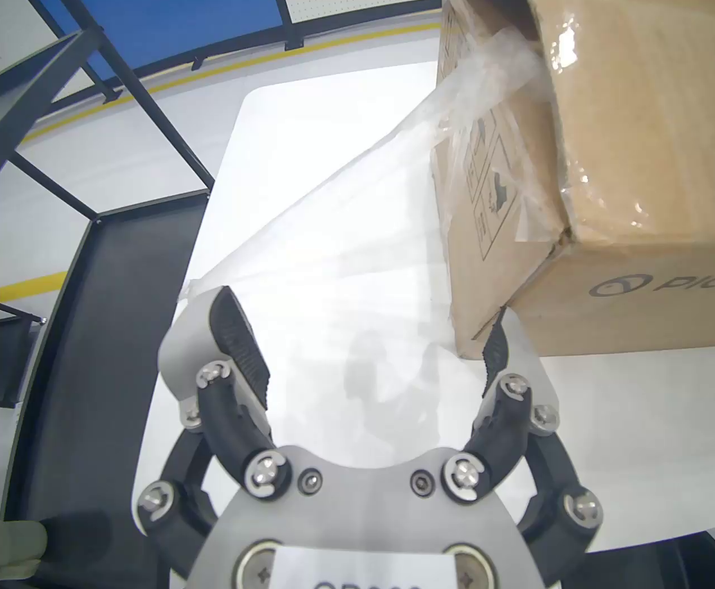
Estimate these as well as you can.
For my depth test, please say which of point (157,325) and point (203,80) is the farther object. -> point (203,80)
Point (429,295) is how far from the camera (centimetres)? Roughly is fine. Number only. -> 24
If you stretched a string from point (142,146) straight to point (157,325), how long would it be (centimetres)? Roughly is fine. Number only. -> 154
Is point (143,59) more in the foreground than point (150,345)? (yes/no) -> No
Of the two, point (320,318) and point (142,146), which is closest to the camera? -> point (320,318)
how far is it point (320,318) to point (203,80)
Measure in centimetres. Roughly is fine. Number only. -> 228
